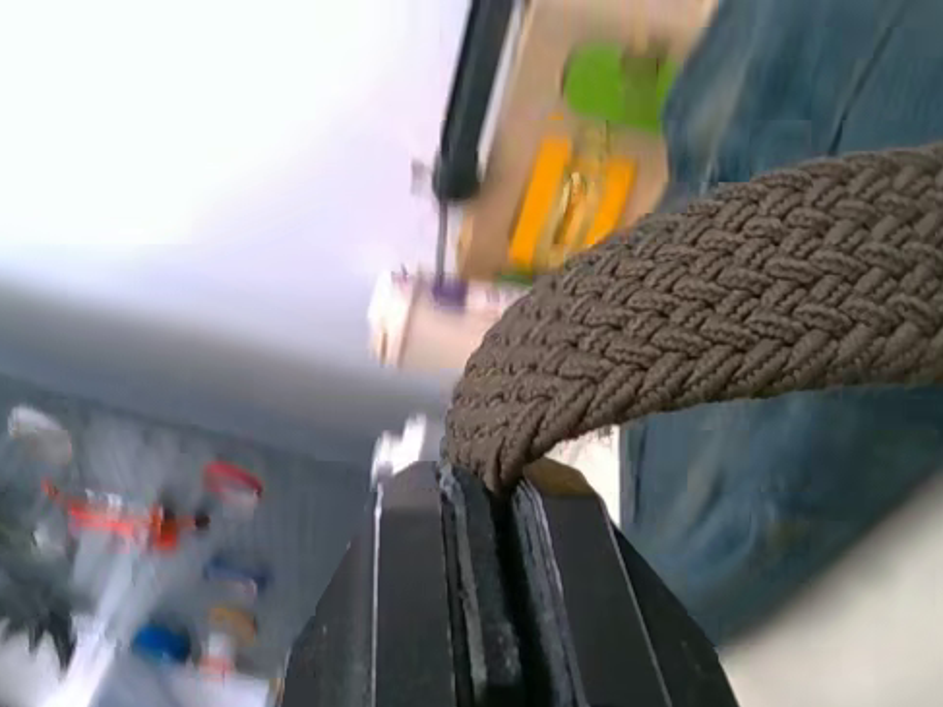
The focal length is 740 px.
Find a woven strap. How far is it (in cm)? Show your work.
Position in the image: (885, 266)
Opposite edges: (731, 184), (773, 395)
Span in the image = √((773 - 731)² + (395 - 184)²) = 215 px
Physical span ≈ 2.2 cm
Depth = focal length · physical span / span in the image = 740 · 2.2 / 215 = 7.6 cm
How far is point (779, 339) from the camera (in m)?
0.072
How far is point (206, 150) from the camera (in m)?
0.759
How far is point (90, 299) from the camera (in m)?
0.937
